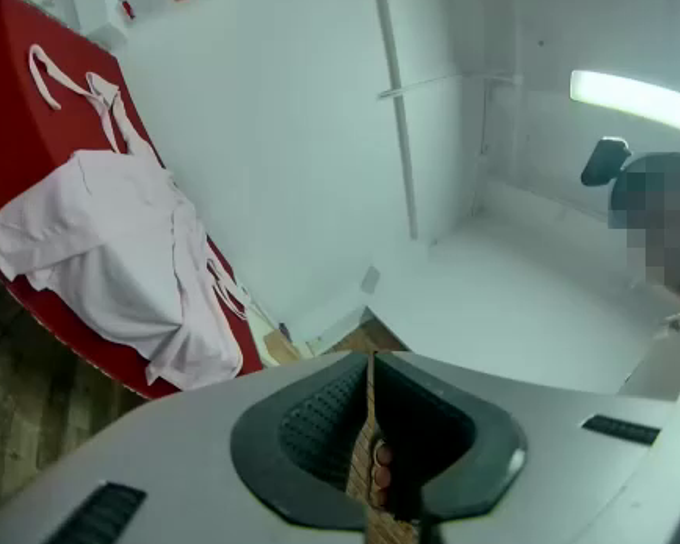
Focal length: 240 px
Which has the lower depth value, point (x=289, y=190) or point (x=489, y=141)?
point (x=289, y=190)

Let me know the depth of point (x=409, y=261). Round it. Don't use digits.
one hundred ninety-eight centimetres

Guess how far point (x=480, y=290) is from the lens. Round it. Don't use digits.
one hundred sixty-seven centimetres

